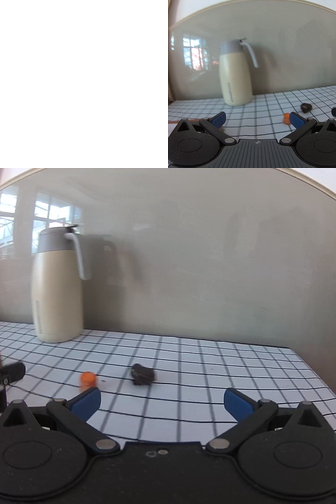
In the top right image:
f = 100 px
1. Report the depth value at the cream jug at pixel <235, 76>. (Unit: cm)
37.2
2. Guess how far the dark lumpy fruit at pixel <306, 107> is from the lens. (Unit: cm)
27.3
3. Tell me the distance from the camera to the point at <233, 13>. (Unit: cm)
43.2
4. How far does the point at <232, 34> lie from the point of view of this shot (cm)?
46.6
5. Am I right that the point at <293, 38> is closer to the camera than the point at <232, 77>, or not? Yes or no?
No
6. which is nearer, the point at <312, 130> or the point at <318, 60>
point at <312, 130>
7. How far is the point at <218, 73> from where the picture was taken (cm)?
52.0
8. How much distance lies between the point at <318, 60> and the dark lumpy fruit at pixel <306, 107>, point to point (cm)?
37.4
